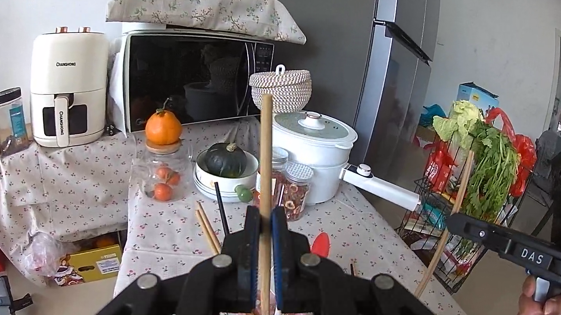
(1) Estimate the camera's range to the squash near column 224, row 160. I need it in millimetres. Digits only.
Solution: 535
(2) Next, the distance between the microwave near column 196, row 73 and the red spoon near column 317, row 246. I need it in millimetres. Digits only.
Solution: 526
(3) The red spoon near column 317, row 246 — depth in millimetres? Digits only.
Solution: 237
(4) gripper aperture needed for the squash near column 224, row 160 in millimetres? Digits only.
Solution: 98
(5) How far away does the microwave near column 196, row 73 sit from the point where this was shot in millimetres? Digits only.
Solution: 592
